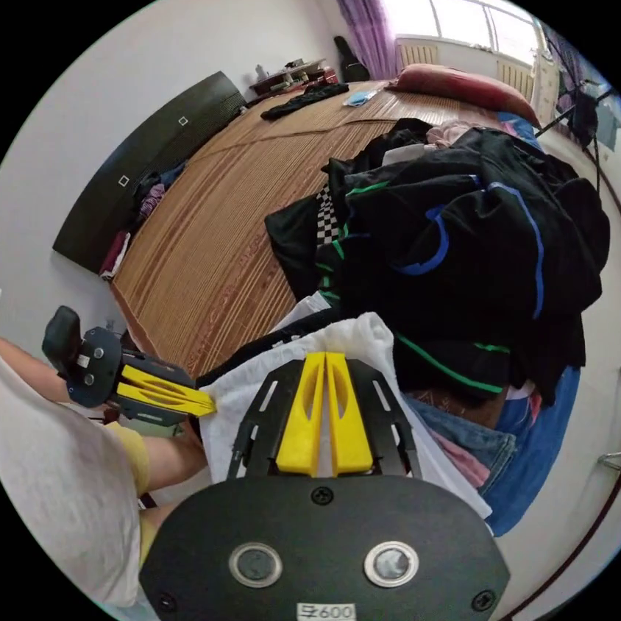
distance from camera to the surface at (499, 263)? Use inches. The camera is 7.0 inches from the surface at (499, 263).
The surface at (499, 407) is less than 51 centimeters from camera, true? Yes.
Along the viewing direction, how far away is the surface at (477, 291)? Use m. 0.202 meters or so.
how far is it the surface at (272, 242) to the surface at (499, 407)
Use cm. The distance is about 59.6 centimeters.
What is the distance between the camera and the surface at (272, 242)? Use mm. Close to 509 millimeters.
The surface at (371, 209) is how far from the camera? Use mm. Depth: 262 millimeters.
